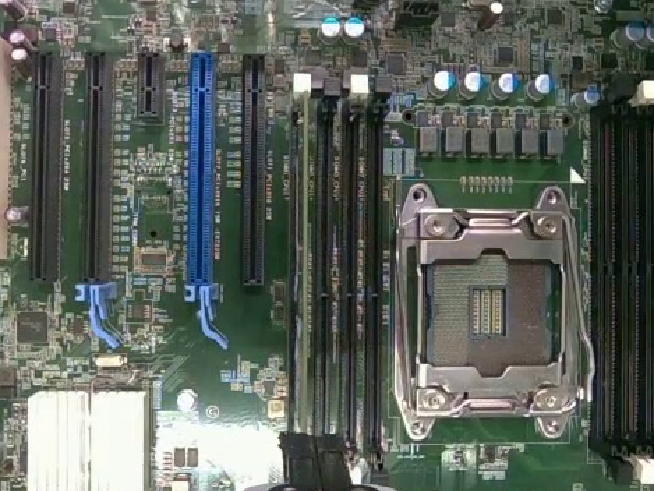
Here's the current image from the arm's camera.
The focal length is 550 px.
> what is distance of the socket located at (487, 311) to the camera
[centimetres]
22.8 cm
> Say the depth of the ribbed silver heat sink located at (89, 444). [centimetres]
20.3 cm
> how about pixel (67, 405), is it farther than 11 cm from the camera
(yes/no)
Yes
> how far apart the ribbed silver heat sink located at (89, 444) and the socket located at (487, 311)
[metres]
0.165 m
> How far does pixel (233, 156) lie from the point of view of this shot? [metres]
0.221 m
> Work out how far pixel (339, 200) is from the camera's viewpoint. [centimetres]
22.4 cm
